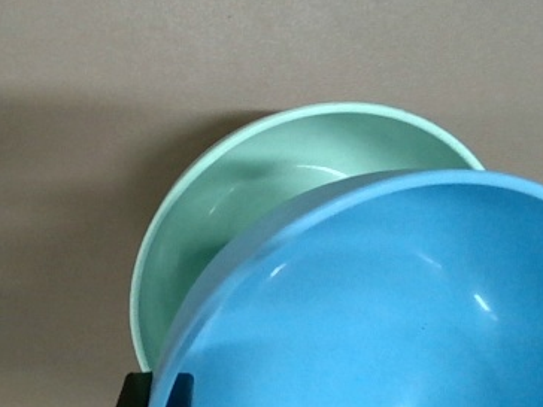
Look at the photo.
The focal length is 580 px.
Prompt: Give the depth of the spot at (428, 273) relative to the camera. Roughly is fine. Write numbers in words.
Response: one hundred sixty-three millimetres

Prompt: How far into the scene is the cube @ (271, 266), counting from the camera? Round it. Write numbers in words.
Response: not visible

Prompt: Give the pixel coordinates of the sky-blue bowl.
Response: (430, 360)

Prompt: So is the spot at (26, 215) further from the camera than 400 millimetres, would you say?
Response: nope

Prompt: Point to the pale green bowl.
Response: (221, 227)

